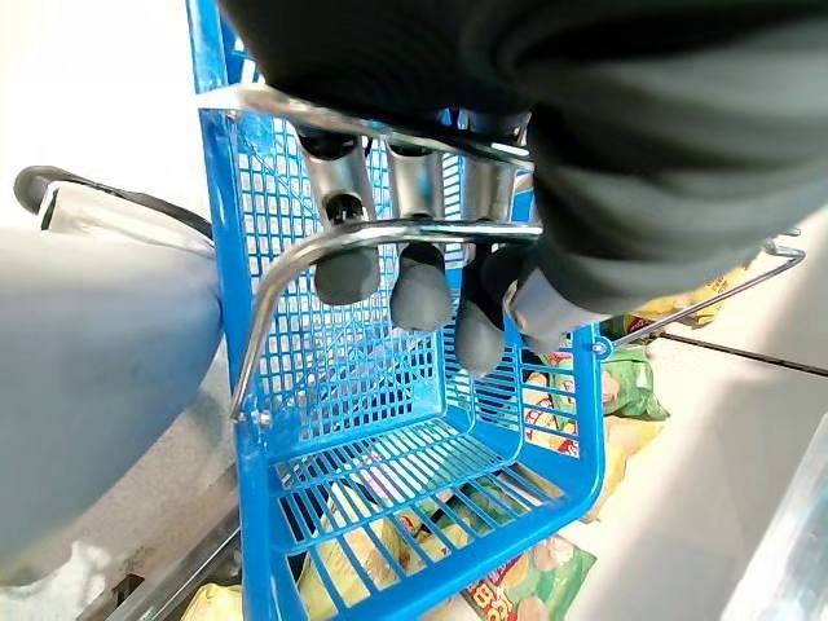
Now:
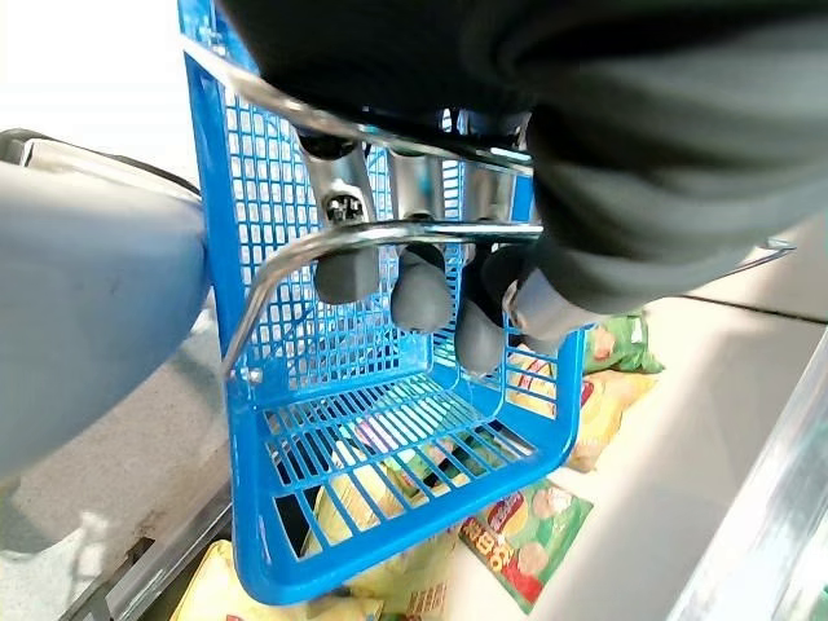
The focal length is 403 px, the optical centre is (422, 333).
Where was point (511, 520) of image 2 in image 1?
[511, 572]
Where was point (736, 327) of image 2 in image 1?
[741, 375]
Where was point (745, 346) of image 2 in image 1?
[750, 395]
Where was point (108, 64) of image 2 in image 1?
[132, 105]
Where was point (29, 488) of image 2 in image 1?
hidden
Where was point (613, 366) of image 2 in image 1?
[618, 412]
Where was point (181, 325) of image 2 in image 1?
[189, 379]
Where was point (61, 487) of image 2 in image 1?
hidden
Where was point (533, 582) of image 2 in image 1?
out of view
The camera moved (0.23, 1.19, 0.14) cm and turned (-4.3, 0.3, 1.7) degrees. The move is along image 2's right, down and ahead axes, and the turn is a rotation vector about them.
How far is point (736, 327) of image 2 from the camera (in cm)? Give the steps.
Match in image 1: (741, 375)
Lens distortion: small
With the camera's turn undone = (741, 375) rotated by (4.3, -0.3, -1.7) degrees = (737, 335)
Disparity in y = 335 - 327 = 8 px, too small to triangulate
Depth by eye ≈ 56.2 cm
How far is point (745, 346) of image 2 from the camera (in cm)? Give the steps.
Match in image 1: (750, 395)
Lens distortion: small
With the camera's turn undone = (750, 395) rotated by (4.3, -0.3, -1.7) degrees = (745, 355)
Disparity in y = 355 - 346 = 9 px, too small to triangulate
Depth by eye ≈ 53.8 cm
